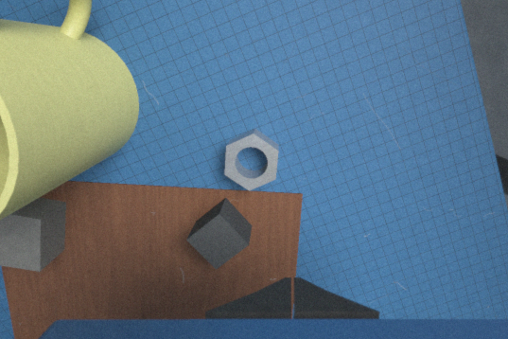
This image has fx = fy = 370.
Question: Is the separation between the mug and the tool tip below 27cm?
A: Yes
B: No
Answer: A

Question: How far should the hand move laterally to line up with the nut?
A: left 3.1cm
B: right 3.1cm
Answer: A

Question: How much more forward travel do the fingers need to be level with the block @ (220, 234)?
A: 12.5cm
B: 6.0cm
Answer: B

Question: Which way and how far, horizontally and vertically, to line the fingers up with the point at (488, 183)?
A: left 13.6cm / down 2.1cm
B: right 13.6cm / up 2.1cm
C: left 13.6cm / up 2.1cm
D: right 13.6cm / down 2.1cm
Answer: B

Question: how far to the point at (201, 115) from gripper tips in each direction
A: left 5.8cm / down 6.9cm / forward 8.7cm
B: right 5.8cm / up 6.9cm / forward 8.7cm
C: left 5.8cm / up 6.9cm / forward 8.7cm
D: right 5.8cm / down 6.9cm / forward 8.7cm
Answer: C

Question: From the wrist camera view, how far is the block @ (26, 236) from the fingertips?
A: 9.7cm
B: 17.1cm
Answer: B

